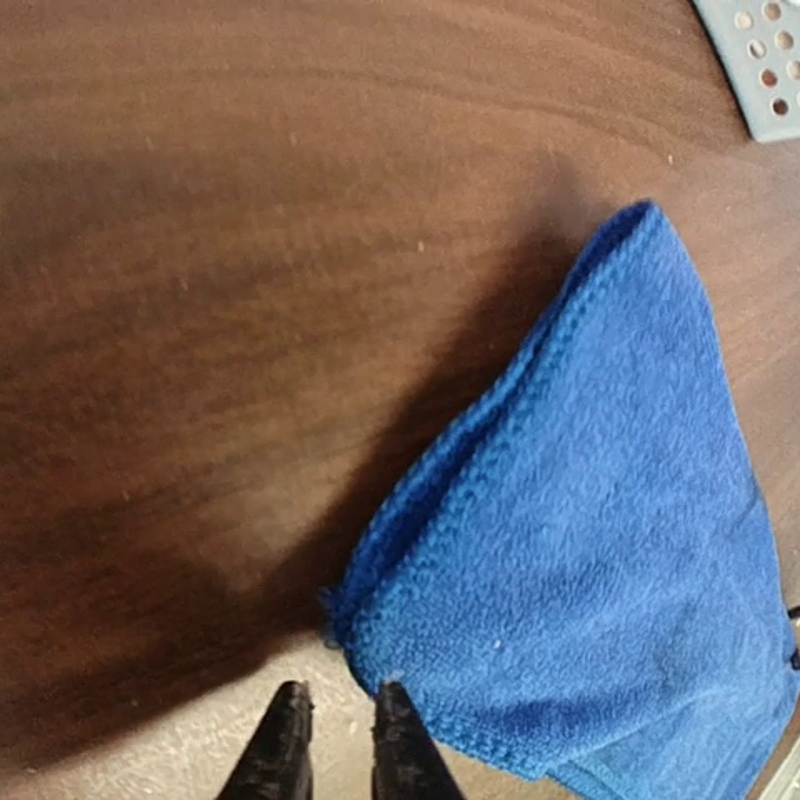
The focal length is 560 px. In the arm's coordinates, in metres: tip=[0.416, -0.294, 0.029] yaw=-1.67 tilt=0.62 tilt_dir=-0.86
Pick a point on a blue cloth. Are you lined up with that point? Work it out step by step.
Blue cloth: at (564, 584)
Going straight down, the gripper lands at: (304, 671)
Error right in the image ≈ 0.062 m
Error up in the image ≈ 0.012 m
Image right, in the arm's axes = (cos(yaw), sin(yaw)) = (cos(-1.67), sin(-1.67)) = (-0.099, -0.995)
Image up, in the arm's axes = (-sin(yaw), cos(yaw)) = (0.995, -0.099)
Move = error right × image right + error up × image up = 0.062 × (-0.099, -0.995) + 0.012 × (0.995, -0.099) = (0.006, -0.063) m
New position = tip + move = (0.416, -0.294) + (0.006, -0.063) = (0.422, -0.357) m
Distance to move = √(0.006² + (-0.063)²) = 0.063 m
Lined up (within 0.02 m)? 0.063 ≥ 0.02, so no
